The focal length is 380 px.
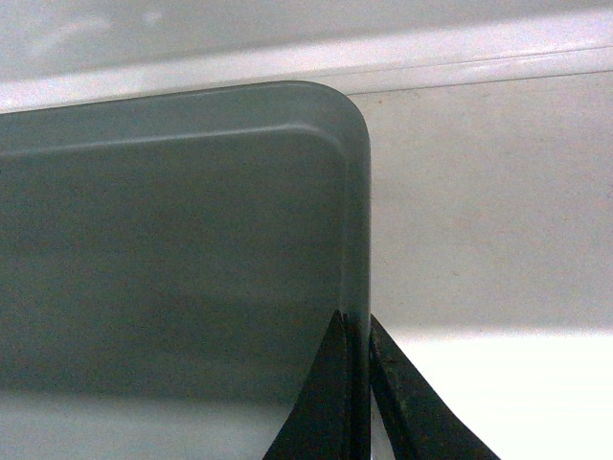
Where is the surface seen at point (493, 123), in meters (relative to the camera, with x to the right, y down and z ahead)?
(0.130, -0.083, 0.274)

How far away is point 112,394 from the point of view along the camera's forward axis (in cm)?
11.0

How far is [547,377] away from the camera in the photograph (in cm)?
18.1

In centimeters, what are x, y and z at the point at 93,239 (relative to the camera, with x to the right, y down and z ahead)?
(-8.1, 0.0, 14.0)

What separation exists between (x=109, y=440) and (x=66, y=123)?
0.13 metres

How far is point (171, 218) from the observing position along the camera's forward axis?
0.14m

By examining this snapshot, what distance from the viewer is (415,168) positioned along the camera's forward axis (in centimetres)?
25.3

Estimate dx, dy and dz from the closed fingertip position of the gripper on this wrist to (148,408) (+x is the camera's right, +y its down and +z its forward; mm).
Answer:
(-54, 24, 4)

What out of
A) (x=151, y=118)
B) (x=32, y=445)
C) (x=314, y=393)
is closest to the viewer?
(x=314, y=393)

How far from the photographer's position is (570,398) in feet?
0.57

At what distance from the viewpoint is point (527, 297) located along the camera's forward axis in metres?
0.20

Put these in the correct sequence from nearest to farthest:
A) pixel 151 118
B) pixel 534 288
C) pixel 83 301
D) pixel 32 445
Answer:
pixel 32 445 → pixel 83 301 → pixel 151 118 → pixel 534 288

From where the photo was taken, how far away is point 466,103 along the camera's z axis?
287 millimetres

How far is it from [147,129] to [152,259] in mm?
57

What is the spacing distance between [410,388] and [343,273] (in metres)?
0.05

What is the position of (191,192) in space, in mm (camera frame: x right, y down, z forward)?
(-45, -17, 141)

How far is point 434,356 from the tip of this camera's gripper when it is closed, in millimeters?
99

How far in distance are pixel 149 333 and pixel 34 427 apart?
0.129 ft

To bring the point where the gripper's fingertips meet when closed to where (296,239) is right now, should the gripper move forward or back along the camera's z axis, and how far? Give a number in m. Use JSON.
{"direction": "forward", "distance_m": 0.024}

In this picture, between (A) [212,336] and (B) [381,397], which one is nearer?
(B) [381,397]

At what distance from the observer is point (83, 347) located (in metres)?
0.12

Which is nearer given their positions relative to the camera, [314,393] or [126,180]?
[314,393]

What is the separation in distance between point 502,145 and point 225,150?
0.20 metres

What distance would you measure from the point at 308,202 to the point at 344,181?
1.5cm

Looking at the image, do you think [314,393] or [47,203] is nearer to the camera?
[314,393]

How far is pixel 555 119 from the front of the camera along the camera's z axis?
26.8 cm

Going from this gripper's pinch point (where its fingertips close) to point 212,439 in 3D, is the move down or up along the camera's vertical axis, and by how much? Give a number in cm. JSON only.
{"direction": "down", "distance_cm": 2.9}
